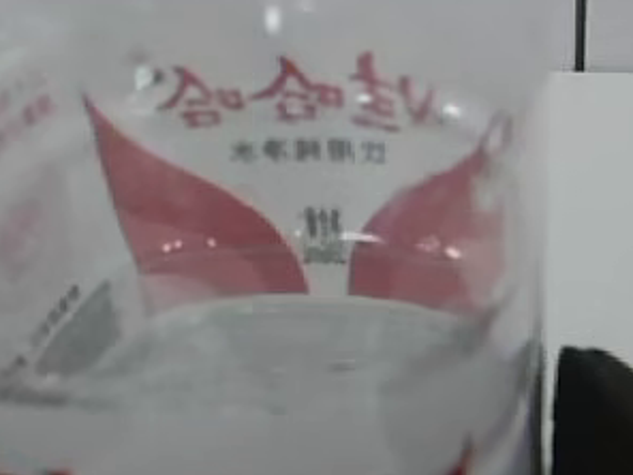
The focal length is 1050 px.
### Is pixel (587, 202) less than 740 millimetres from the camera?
Yes

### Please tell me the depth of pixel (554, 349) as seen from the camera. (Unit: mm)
About 287 millimetres from the camera.

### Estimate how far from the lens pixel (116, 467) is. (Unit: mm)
Looks like 77 millimetres.

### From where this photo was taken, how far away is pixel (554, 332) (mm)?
The depth is 292 millimetres.

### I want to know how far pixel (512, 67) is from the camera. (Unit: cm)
Its depth is about 40.4 centimetres.

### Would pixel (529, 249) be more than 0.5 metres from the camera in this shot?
No

